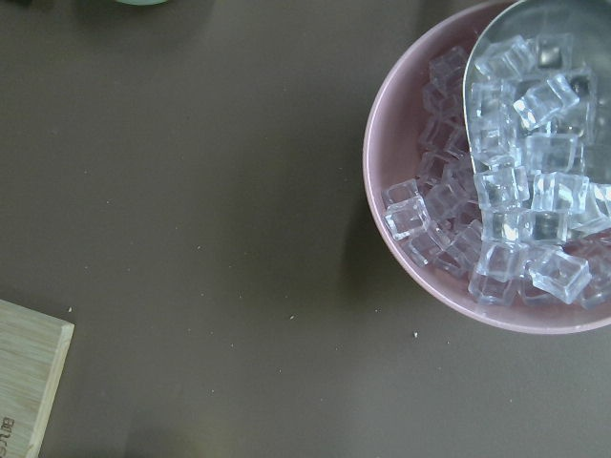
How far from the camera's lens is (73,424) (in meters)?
0.372

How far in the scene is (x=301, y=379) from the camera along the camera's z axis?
35.5cm

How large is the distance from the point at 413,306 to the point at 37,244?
1.079 feet

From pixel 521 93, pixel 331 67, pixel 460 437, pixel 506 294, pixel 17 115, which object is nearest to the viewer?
pixel 521 93

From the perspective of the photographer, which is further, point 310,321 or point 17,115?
point 17,115

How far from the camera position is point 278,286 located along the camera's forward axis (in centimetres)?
36.4

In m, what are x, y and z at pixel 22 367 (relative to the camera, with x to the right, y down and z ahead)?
(-0.234, 0.116, 0.363)

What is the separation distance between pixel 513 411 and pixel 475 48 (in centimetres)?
26.4

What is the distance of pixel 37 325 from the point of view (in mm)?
366

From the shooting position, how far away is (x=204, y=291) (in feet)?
1.214

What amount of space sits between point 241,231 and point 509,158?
21.1cm

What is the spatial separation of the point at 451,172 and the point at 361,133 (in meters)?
0.089

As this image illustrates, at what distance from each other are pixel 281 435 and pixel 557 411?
0.212 m

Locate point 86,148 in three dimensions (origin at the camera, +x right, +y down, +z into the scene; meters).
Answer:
(-0.197, -0.071, 0.394)

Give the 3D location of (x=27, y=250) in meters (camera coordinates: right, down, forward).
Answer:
(-0.248, 0.020, 0.391)

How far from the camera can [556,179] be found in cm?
25.7

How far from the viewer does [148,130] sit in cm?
38.9

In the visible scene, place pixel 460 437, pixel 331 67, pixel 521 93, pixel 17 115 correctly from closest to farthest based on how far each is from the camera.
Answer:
pixel 521 93 → pixel 460 437 → pixel 331 67 → pixel 17 115

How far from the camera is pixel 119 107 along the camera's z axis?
39.4 centimetres

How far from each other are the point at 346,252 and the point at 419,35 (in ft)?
0.633

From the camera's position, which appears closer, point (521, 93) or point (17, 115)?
point (521, 93)

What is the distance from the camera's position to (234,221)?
373 mm

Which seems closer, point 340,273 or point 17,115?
point 340,273
